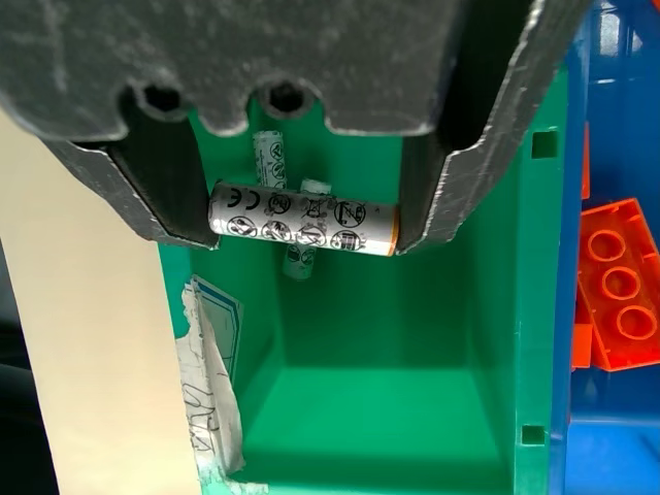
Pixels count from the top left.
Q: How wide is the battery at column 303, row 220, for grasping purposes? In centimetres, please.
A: 1.3 centimetres.
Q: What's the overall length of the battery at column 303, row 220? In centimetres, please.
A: 4.8 centimetres.
